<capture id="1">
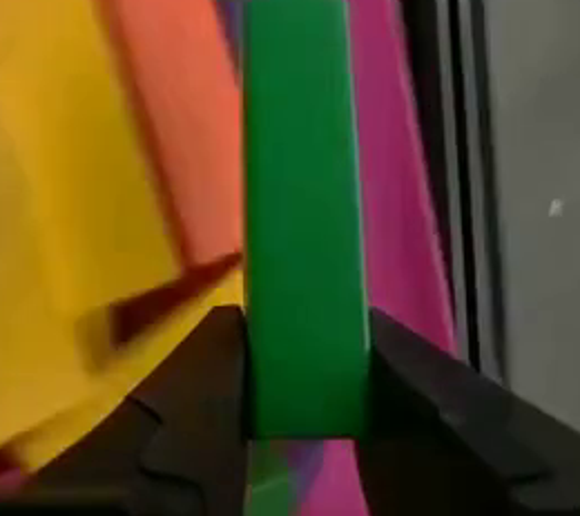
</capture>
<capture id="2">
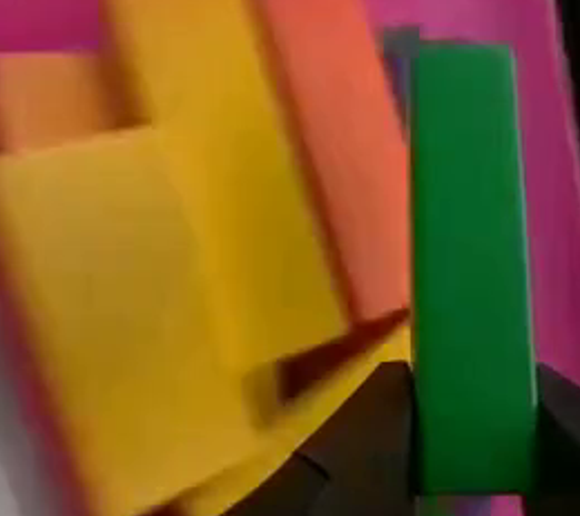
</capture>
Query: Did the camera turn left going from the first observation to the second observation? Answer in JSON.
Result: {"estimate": "yes"}
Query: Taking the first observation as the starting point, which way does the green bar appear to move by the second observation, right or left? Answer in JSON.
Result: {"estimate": "right"}
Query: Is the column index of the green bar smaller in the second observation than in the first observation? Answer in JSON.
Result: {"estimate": "no"}
